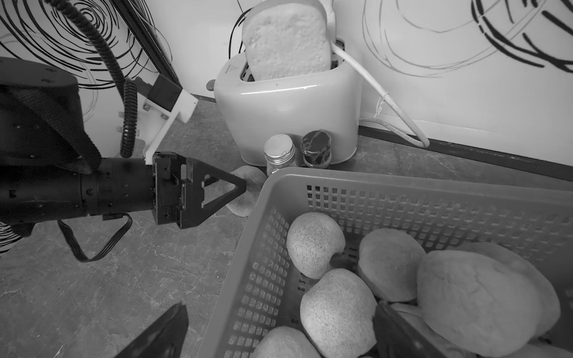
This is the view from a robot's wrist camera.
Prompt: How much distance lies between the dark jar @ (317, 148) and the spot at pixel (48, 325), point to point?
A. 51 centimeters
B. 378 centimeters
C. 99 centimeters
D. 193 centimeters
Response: A.

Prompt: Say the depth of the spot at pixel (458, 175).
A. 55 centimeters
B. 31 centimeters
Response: B.

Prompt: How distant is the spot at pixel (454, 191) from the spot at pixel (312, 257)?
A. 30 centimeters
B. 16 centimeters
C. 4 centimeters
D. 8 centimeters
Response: B.

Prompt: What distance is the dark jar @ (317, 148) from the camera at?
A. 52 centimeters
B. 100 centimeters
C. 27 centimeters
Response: C.

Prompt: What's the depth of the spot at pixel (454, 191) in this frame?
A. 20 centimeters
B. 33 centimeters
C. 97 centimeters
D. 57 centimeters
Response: A.

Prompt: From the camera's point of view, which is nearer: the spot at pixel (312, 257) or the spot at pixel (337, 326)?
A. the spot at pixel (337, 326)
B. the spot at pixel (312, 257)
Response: A.

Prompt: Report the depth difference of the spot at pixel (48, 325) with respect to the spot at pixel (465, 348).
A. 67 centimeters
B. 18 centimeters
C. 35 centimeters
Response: B.

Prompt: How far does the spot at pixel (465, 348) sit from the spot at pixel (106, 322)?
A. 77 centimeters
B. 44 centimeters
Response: B.

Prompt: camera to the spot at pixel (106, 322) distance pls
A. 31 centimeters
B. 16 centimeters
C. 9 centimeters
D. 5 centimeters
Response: A.

